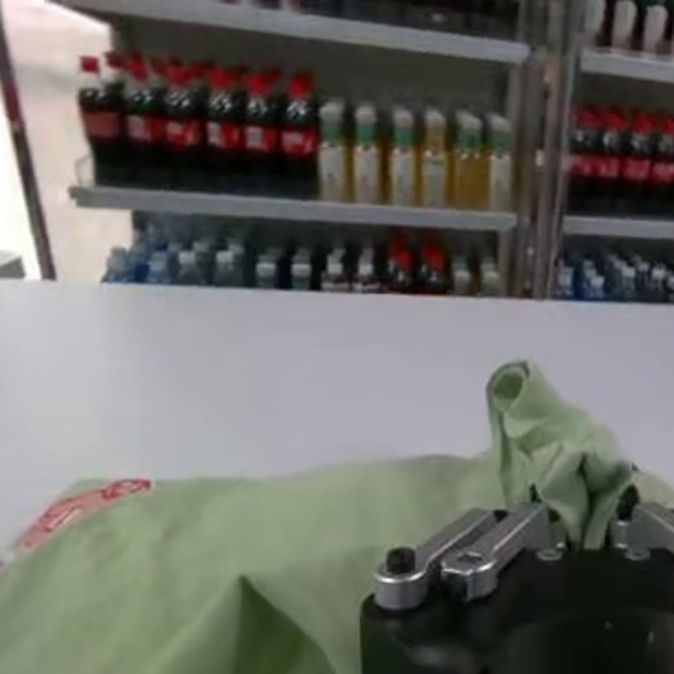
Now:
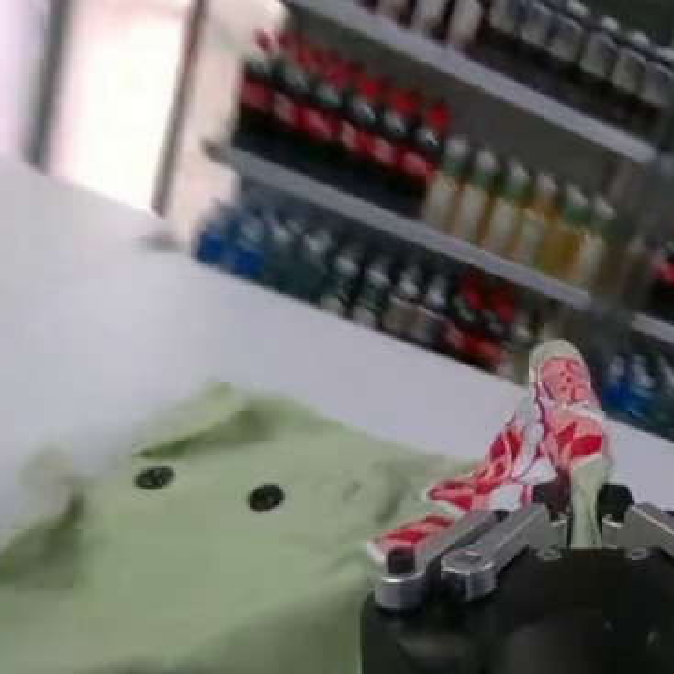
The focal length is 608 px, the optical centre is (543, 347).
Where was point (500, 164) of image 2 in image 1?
[380, 113]
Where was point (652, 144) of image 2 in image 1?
[523, 40]
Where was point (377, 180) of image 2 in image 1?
[262, 170]
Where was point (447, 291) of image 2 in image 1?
[374, 259]
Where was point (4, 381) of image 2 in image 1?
out of view
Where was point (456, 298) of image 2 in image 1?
[389, 264]
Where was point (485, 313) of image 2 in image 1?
[422, 269]
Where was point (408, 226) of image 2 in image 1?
[312, 207]
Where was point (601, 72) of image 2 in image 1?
out of view
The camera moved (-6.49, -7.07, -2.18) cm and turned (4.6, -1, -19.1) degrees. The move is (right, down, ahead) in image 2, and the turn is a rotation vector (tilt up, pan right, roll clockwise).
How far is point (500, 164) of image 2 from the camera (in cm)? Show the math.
In image 1: (380, 113)
Lens distortion: small
Corrected for the turn = (380, 113) rotated by (-4.6, 1, 19.1) degrees = (470, 130)
Parallax in y = 130 - 164 = -34 px
Pixels from centre = 130 - 347 = -217 px
Depth = (focal length * move down - pixels from centre * move ahead) / parallax = (608 * (-7.07) - (-217) * (-2.18)) / (-34) = (-4298.56 - 473.06) / (-34) = -4771.62 / (-34) = 140.3 cm
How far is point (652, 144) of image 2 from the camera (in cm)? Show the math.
In image 1: (523, 40)
Lens distortion: small
Corrected for the turn = (523, 40) rotated by (-4.6, 1, 19.1) degrees = (624, 109)
Parallax in y = 109 - 144 = -35 px
Pixels from centre = 109 - 347 = -238 px
Depth = (focal length * move down - pixels from centre * move ahead) / parallax = (608 * (-7.07) - (-238) * (-2.18)) / (-35) = (-4298.56 - 518.84) / (-35) = -4817.4 / (-35) = 137.6 cm
